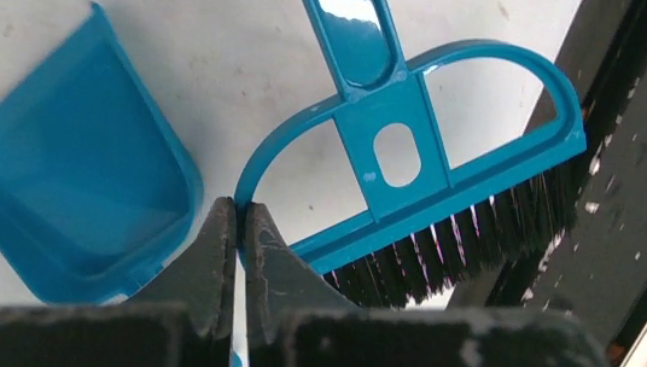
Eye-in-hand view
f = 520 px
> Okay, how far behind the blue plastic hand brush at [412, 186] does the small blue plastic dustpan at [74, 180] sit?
approximately 100 millimetres
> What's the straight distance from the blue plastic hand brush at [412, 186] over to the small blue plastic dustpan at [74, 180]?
approximately 184 millimetres
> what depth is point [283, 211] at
approximately 249 millimetres
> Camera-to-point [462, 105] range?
approximately 225 millimetres
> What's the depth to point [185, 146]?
approximately 243 millimetres
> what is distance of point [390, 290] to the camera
approximately 172 millimetres
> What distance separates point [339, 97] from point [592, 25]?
approximately 130 millimetres
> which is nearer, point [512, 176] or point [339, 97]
point [339, 97]
